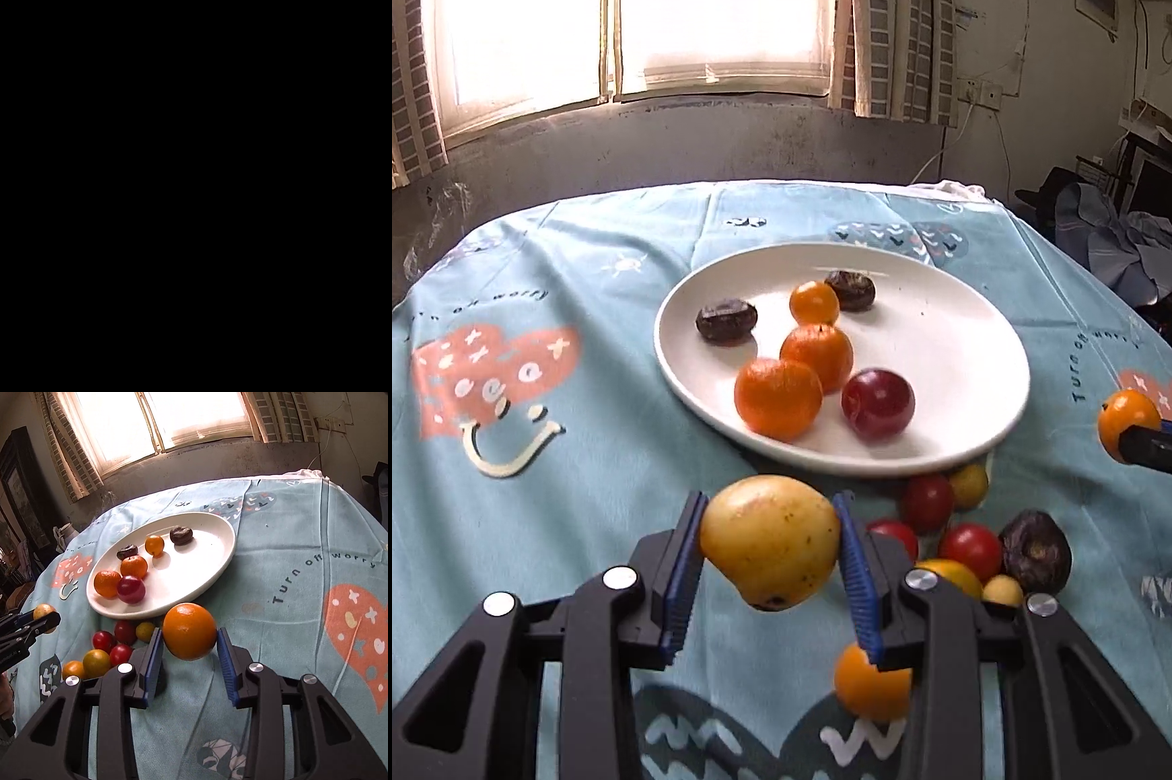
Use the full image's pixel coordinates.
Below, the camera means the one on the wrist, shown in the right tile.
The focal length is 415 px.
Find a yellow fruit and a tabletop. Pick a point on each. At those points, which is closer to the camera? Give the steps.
Yellow fruit: pixel (770, 542), depth ≈ 9.6 cm
Tabletop: pixel (433, 542), depth ≈ 15.9 cm
Compare the depths: 9.6 < 15.9
Answer: yellow fruit
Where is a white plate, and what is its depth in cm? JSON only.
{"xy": [971, 306], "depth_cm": 30.7}
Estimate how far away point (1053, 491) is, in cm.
20.5
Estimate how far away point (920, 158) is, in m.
1.007
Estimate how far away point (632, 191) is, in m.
0.561
